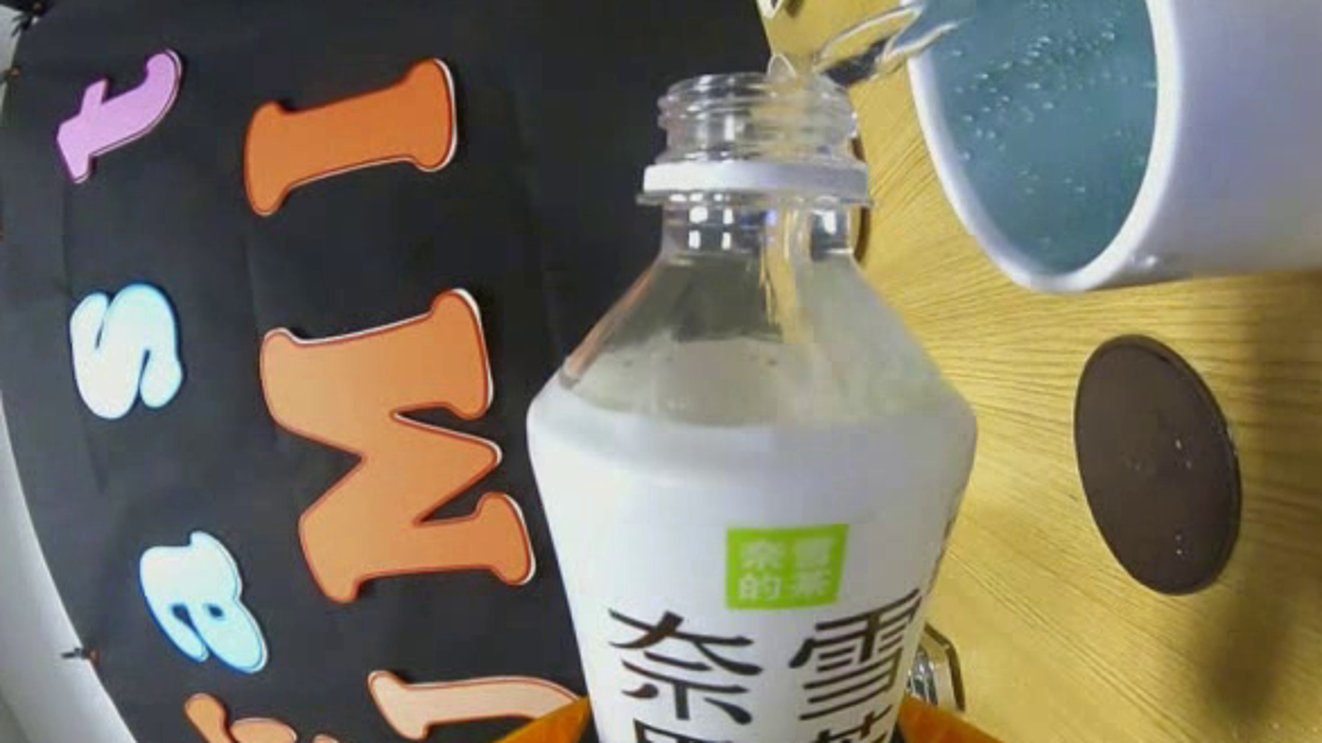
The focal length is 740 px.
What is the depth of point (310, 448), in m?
0.736
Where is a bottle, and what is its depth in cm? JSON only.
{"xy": [749, 432], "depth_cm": 7.8}
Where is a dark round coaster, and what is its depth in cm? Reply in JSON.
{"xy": [1160, 477], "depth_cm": 21.0}
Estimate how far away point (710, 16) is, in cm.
72.7
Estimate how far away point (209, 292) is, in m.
0.728
